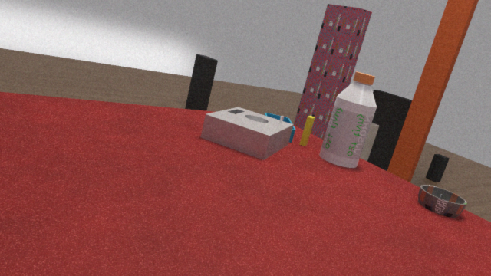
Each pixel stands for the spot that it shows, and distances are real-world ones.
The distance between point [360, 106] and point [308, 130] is 4.3 inches.
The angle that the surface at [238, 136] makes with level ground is 90 degrees.
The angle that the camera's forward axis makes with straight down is 75 degrees.
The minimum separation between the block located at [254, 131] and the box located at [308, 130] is 1.2 inches.
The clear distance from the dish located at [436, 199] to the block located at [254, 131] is 7.9 inches.
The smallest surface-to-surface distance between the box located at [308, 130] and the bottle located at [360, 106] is 1.2 inches.
